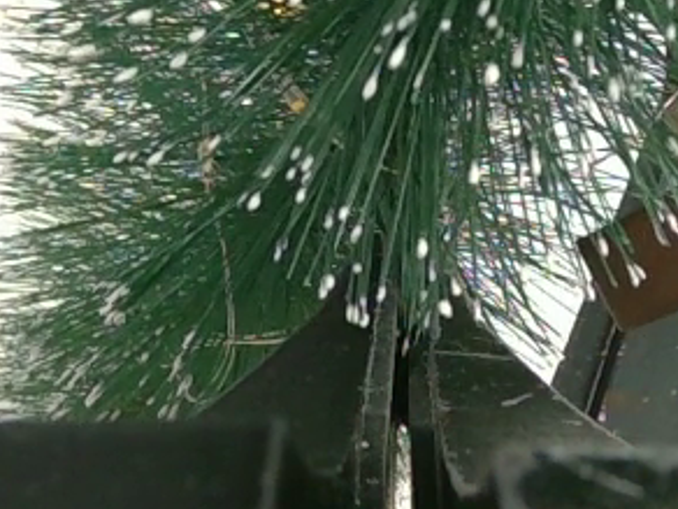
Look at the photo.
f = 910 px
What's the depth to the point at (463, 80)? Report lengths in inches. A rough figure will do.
4
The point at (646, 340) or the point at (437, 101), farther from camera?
point at (646, 340)
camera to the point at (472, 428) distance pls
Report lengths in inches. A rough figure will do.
3
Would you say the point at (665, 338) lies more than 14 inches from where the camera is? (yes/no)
yes
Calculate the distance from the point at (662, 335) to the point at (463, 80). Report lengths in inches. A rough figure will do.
17
